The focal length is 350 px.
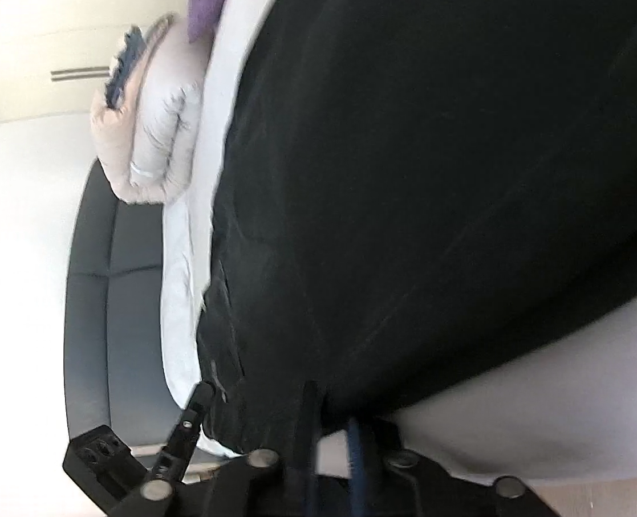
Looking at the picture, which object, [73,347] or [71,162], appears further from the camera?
[71,162]

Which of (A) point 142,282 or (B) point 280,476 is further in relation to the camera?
(A) point 142,282

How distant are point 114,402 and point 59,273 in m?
0.881

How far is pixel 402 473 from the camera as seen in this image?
0.222 feet

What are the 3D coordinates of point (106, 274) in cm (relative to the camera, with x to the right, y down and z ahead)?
(-108.1, 5.2, 155.3)

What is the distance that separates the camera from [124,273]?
1570 millimetres

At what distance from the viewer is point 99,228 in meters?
1.677

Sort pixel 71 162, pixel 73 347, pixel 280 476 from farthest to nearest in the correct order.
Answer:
pixel 71 162
pixel 73 347
pixel 280 476

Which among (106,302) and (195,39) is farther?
(106,302)

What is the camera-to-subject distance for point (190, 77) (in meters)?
0.997

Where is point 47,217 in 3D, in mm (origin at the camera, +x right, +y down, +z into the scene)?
(-1735, -324, 1751)

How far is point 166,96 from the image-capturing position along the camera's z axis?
1022mm

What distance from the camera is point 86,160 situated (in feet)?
6.688

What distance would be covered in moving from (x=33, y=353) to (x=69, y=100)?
2.038 meters

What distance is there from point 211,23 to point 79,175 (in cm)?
170.0

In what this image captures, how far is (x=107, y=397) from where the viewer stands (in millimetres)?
1267

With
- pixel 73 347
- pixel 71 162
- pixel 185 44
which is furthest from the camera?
pixel 71 162

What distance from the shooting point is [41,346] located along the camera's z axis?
1387 millimetres

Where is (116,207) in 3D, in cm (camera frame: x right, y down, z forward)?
(-115.0, -32.3, 175.7)

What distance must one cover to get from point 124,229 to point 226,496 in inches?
76.60

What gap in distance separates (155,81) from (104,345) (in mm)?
1161

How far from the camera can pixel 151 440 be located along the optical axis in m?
1.201

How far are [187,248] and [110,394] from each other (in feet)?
2.517
